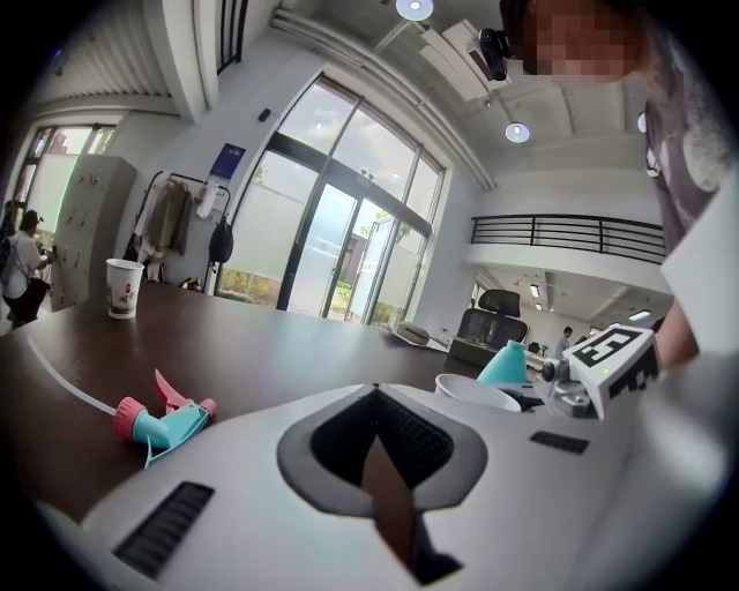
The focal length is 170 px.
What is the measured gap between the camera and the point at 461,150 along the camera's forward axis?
300.9cm

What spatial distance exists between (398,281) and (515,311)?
8.771 ft

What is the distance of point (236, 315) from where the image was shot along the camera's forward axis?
370 mm

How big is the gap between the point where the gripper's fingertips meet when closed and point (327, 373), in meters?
0.200

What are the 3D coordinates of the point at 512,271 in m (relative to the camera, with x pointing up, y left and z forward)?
(0.613, -3.546, 3.712)

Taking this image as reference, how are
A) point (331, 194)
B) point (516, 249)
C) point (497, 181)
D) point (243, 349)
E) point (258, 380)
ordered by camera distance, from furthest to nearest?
point (497, 181) → point (516, 249) → point (331, 194) → point (243, 349) → point (258, 380)

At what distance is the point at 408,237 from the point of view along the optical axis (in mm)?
3517

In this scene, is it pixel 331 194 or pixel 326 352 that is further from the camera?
pixel 331 194

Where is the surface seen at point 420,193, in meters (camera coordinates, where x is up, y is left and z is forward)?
(2.302, -1.083, 3.494)

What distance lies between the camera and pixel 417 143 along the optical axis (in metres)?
3.091

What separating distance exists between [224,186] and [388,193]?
260.6cm

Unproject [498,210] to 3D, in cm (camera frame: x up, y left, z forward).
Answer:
(214.2, -314.9, 354.8)

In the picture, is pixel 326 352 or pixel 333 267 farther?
pixel 333 267

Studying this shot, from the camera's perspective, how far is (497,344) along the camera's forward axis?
3.432ft

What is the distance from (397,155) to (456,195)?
1.713 metres

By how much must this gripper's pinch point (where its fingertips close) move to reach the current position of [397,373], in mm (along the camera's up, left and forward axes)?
(-113, -46, 243)

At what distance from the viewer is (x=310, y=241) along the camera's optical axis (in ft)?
8.284

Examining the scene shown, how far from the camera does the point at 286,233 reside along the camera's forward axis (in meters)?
2.331

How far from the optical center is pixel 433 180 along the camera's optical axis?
3.632 metres

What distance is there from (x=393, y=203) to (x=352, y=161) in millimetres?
1065

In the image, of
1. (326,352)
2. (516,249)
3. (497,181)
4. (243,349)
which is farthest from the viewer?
(497,181)

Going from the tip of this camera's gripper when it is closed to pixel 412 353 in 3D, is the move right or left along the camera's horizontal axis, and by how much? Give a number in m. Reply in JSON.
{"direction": "right", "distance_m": 0.119}

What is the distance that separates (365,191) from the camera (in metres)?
2.741

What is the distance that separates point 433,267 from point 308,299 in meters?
2.619

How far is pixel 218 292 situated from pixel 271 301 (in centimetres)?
78.7

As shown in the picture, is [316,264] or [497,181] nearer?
[316,264]

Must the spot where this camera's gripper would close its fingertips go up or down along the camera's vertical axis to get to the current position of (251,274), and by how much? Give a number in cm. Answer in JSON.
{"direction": "up", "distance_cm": 36.5}
